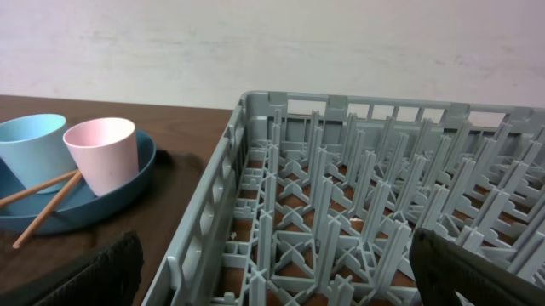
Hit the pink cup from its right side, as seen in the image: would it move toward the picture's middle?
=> No
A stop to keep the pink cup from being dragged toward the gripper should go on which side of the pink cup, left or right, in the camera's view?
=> Right
